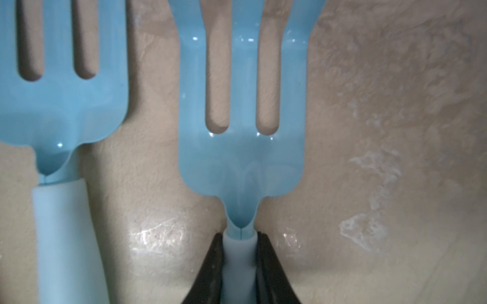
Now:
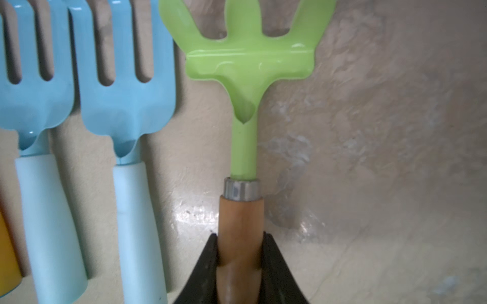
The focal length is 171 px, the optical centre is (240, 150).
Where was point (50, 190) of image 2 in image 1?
[79, 231]
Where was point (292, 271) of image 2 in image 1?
[382, 299]
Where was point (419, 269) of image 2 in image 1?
out of view
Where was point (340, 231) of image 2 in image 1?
[430, 248]
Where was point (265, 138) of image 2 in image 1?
[359, 152]
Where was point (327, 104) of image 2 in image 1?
[420, 117]
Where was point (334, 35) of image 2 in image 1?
[427, 50]
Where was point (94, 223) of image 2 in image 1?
[131, 270]
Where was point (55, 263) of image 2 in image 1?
out of view
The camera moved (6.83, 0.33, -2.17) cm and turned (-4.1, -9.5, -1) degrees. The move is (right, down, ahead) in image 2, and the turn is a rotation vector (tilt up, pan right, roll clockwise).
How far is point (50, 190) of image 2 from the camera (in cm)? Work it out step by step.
Match in image 1: (79, 231)
Lens distortion: small, but non-square pixels can throw off triangulation
Depth ~ 11.9 cm
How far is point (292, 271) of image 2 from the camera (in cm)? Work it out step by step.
Match in image 1: (382, 299)
Lens distortion: small, but non-square pixels can throw off triangulation
Depth ~ 11.8 cm
